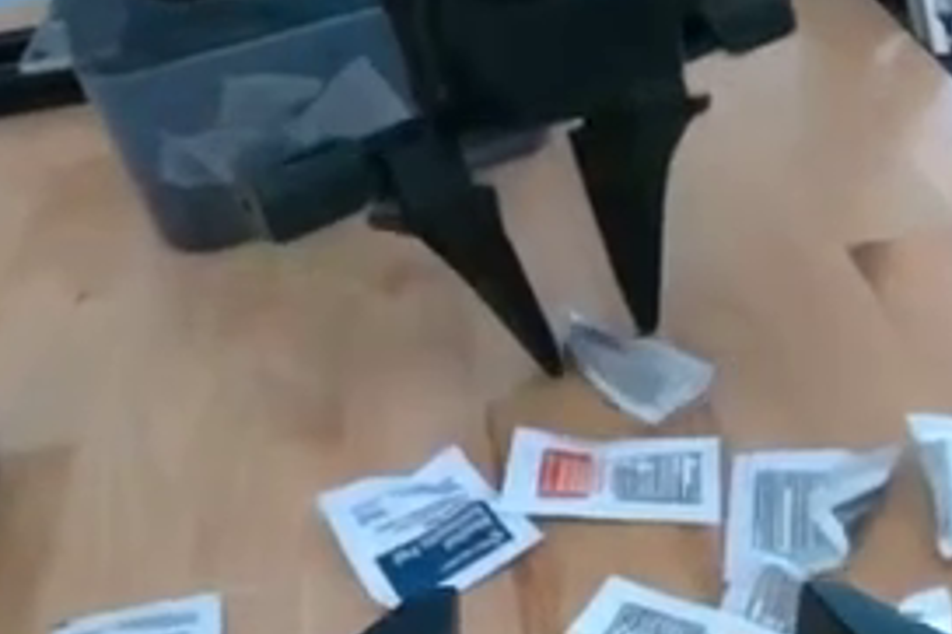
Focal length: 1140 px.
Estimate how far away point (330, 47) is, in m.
0.436
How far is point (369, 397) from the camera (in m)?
0.386
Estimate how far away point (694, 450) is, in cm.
34.5
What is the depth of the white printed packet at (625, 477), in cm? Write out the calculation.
Physical size ≈ 6.4 cm
Edge pixels: (506, 471), (719, 483)
Size in the image = √((719 - 506)² + (483 - 471)²) = 213 px
Distance from the camera = focal length · physical size / size in the image = 1140 · 6.4 / 213 = 34.3 cm
